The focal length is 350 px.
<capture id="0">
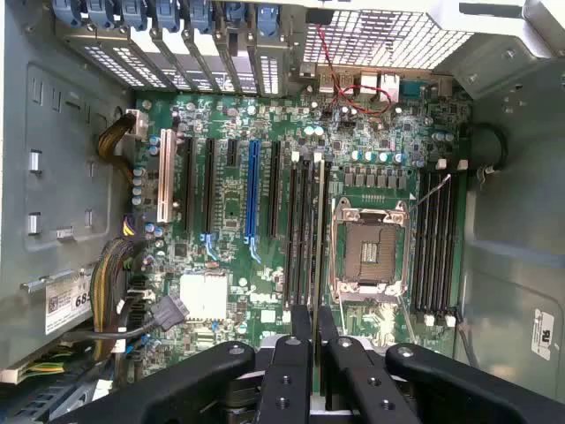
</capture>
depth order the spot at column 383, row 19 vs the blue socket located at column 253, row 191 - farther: blue socket located at column 253, row 191
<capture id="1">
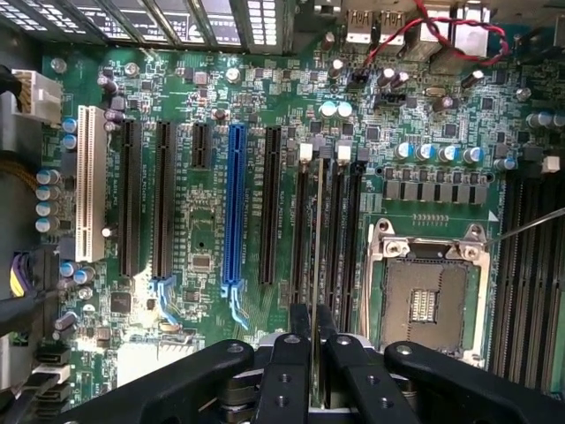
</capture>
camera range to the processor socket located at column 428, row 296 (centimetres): 20.8
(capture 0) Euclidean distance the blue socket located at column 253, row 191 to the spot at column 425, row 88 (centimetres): 18.8
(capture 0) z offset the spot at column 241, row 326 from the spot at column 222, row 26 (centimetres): 11.9
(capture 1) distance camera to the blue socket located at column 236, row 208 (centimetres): 19.3
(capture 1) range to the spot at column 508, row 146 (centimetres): 20.2
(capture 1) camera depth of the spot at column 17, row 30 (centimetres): 18.1
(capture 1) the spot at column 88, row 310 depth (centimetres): 20.6
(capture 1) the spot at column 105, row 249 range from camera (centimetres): 20.4
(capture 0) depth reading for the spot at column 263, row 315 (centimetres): 33.7
